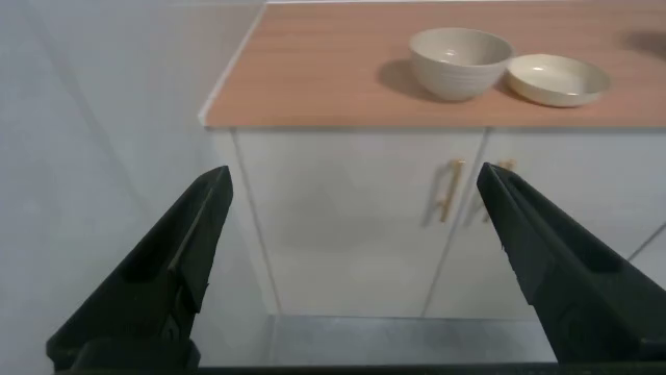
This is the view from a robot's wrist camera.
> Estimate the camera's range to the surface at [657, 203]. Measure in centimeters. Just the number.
53.2
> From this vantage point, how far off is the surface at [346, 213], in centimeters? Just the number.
57.4
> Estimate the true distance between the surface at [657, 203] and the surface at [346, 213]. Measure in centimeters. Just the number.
49.4
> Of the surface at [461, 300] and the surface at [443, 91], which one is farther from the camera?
surface at [461, 300]
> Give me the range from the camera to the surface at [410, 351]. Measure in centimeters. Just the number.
94.9
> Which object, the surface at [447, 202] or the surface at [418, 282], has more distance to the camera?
surface at [418, 282]
